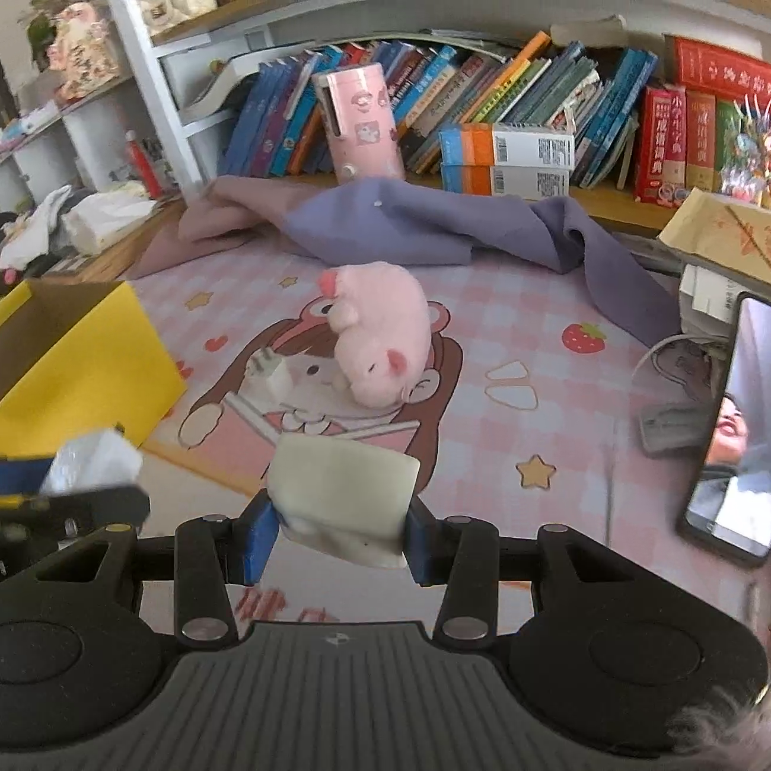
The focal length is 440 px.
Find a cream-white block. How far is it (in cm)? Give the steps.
Pixel: (344, 493)
Opposite edges: (267, 490), (408, 509)
Size in pixels = √((408 - 267)² + (509 - 490)²) = 142 px
True size ≈ 3.7 cm
Distance = focal length · true size / size in pixels = 440 · 3.7 / 142 = 11.5 cm
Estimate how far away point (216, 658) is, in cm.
5.0
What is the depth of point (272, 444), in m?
0.32
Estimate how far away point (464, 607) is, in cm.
6.1
